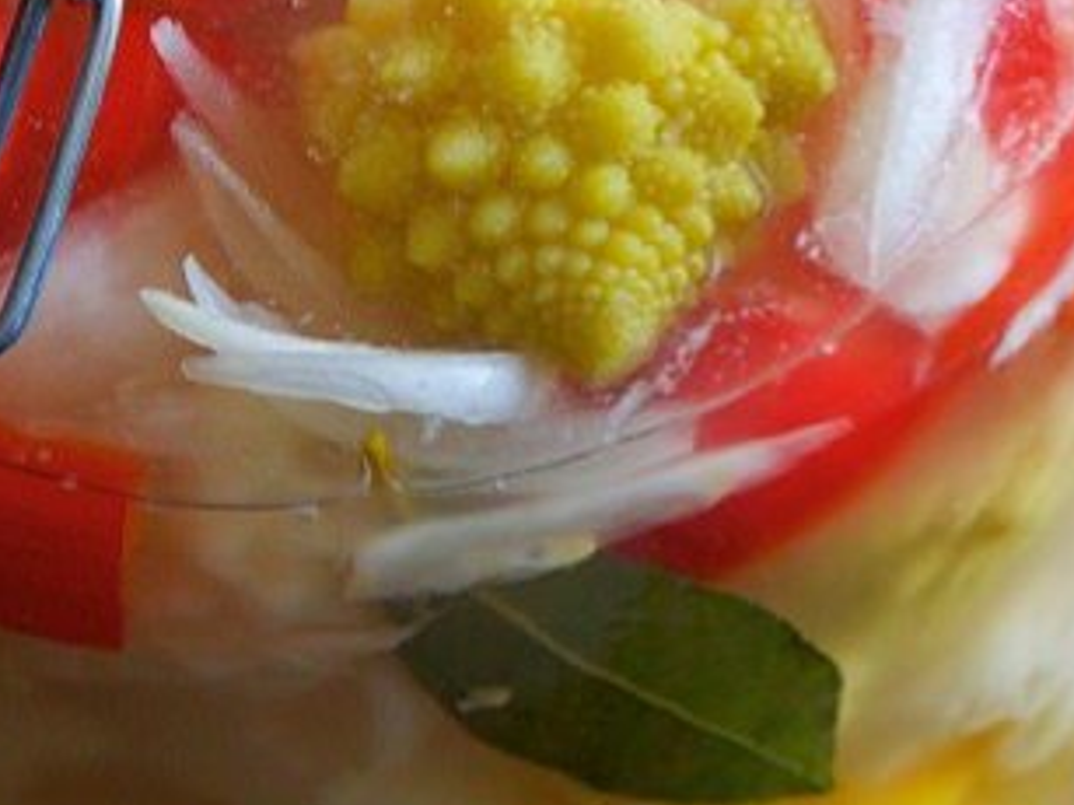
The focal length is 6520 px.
What depth would a depth sensor at the camera report for the romanesco floret at x=554, y=138?
A: 21.1 inches B: 10.1 inches
A
